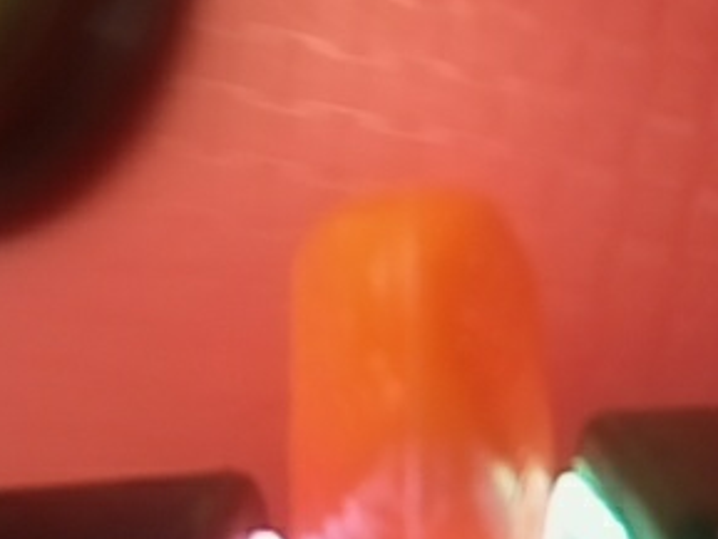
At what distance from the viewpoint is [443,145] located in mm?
106

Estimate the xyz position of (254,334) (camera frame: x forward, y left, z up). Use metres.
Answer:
(0.110, 0.014, -0.009)

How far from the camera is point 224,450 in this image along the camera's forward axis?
0.111 m

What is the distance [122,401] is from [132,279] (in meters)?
0.016

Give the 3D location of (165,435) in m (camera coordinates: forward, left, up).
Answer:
(0.112, 0.026, -0.022)

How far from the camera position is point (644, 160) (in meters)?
0.102

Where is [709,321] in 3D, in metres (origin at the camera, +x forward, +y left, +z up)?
(0.101, -0.044, -0.007)

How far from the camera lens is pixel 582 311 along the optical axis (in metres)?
0.103

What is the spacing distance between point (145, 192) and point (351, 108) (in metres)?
0.030

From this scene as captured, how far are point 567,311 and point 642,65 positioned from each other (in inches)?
1.30

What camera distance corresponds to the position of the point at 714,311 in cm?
10.1

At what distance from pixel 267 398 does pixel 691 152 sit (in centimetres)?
6.4

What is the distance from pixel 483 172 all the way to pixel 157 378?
0.051 metres

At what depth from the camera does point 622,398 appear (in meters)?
0.103

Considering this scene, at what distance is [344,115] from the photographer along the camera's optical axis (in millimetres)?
108

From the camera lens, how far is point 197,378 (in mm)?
112

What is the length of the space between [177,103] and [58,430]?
4.8 cm

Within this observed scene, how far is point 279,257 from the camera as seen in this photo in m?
0.109
